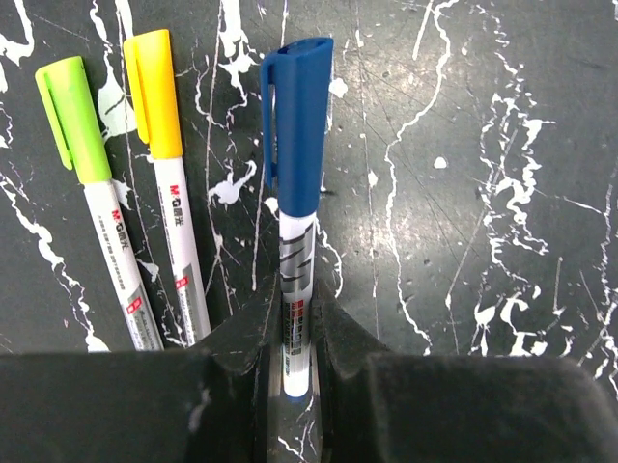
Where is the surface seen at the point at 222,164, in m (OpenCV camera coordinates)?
(-0.030, -0.026, 0.143)

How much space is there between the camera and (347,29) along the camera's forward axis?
12.9 cm

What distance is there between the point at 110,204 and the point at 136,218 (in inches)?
0.50

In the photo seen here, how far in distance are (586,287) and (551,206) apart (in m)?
0.04

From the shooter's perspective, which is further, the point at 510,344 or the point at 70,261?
the point at 510,344

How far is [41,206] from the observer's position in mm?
146

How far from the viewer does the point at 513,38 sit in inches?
5.19

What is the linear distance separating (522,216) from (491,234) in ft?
0.05

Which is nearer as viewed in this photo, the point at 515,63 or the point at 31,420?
the point at 31,420

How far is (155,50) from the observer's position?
12.1 centimetres

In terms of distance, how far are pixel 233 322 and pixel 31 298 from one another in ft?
0.38

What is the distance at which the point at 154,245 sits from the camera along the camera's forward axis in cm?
15.3

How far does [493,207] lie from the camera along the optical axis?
0.15 meters

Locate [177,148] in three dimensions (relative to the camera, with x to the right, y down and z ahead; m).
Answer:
(-0.044, -0.030, 0.133)

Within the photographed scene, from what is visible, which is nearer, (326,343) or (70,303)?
(326,343)

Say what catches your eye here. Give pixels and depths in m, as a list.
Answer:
- yellow-capped pen (164, 164): 0.133 m
- desk (483, 193): 0.150 m
- blue-capped pen (297, 145): 0.082 m
- green-capped pen (85, 183): 0.134 m

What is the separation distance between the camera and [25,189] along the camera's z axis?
0.14m

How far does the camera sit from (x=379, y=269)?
0.16 meters
